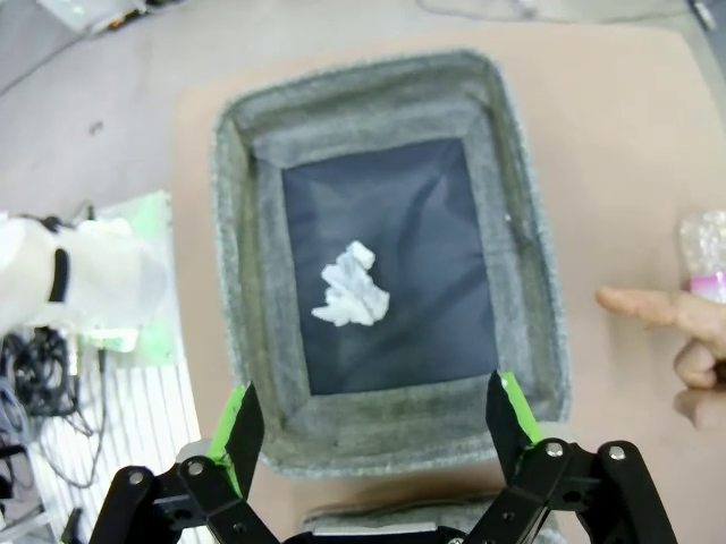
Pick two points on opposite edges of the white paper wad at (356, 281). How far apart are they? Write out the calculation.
Actual span ≈ 6.6 cm
Edges: (345, 325), (365, 247)
Span in the image = sqrt((365 - 345)^2 + (325 - 247)^2) = 81 px
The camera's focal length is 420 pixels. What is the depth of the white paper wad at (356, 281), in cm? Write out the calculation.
Distance = focal length * actual span / span in the image = 420 * 6.6 / 81 = 34.2 cm
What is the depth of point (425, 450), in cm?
26.1
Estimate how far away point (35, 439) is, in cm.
55.3
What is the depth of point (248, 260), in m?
0.340
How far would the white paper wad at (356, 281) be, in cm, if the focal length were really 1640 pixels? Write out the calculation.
Distance = focal length * actual span / span in the image = 1640 * 6.6 / 81 = 133.6 cm
